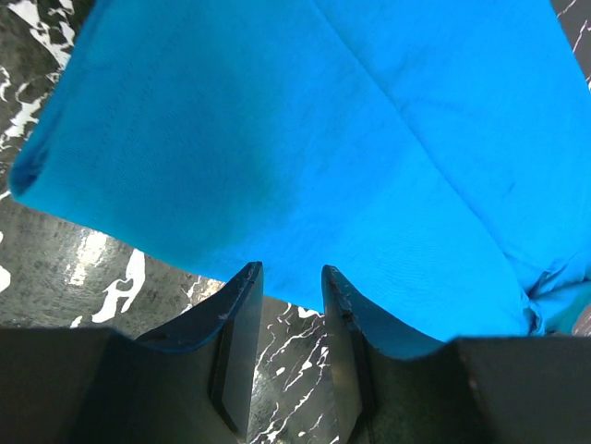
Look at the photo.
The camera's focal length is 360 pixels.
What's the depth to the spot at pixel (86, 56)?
That's 10.9 cm.
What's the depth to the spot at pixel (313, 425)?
That's 29.0 cm.
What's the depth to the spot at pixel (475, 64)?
That's 18.6 cm.
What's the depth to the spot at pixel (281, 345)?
That's 22.3 cm.
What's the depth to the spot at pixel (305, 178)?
That's 16.9 cm.
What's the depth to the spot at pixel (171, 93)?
That's 12.6 cm.
